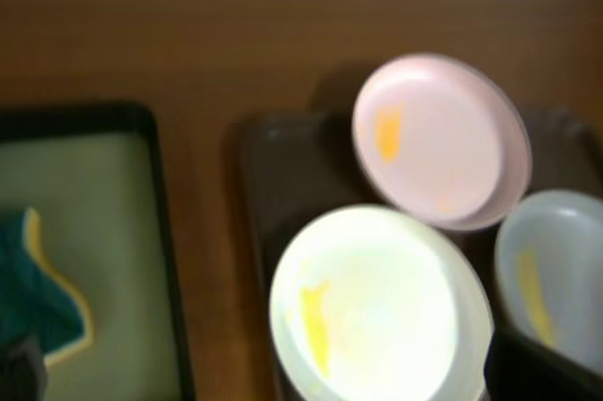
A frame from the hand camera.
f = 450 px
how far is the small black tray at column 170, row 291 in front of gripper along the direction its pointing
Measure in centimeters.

22.1 cm

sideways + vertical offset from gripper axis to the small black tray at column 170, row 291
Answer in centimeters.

left: 7.9 cm and down: 15.7 cm

